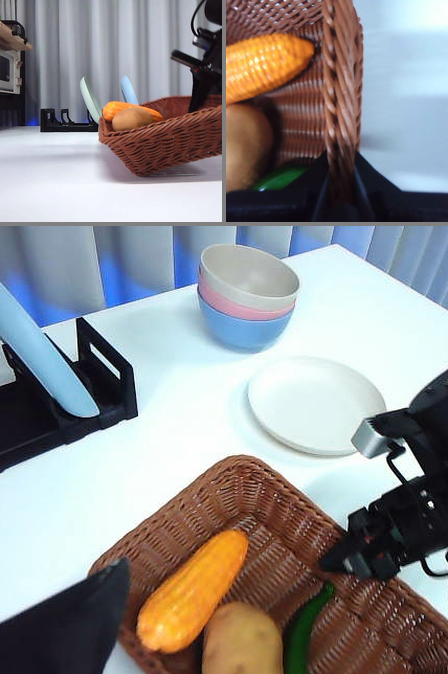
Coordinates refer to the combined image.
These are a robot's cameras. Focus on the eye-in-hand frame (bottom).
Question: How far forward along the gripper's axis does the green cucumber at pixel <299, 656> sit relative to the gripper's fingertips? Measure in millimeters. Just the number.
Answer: 219

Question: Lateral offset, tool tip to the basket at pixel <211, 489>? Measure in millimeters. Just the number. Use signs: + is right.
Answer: -79

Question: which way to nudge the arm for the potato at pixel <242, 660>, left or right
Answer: left

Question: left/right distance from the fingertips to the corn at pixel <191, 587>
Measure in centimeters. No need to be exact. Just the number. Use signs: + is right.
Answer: -9

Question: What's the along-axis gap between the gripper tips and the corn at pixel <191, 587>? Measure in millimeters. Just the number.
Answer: 236

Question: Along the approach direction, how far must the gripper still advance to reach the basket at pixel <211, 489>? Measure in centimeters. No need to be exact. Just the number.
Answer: 33

